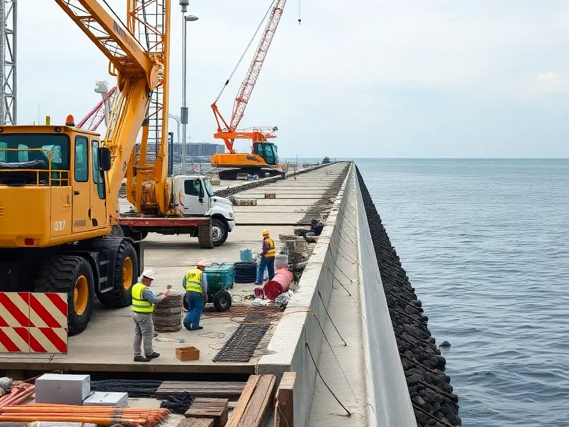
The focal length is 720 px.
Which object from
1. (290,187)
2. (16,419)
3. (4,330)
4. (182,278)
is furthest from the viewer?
(290,187)

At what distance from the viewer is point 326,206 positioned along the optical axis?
37292mm

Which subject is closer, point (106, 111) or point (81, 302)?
point (81, 302)

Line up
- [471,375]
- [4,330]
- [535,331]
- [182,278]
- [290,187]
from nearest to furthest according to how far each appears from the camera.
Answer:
1. [4,330]
2. [182,278]
3. [471,375]
4. [535,331]
5. [290,187]

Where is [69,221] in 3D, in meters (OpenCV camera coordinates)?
(-3.68, 0.13, 12.30)

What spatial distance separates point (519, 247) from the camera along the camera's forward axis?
53.5m

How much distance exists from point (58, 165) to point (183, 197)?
12060mm

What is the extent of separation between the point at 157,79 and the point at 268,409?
1453cm

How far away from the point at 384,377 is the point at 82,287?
223 inches

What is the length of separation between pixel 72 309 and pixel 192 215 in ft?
42.6

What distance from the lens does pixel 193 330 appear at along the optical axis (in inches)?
503

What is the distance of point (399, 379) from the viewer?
1579 centimetres

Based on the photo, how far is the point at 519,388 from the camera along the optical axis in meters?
22.0

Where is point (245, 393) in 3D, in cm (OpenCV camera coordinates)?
(-44, 202, 816)

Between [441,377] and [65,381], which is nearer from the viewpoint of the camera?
[65,381]

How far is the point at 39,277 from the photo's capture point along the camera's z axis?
1201 centimetres

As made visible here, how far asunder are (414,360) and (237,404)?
41.5ft

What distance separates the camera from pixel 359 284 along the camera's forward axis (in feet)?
58.4

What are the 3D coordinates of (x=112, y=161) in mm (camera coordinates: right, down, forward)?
(-4363, -1326, 18190)

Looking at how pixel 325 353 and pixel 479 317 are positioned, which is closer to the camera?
pixel 325 353

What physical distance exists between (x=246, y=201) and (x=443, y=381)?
2340 centimetres

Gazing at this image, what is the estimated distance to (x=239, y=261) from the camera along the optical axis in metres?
18.5

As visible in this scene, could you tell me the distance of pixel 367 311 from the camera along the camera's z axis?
15126mm
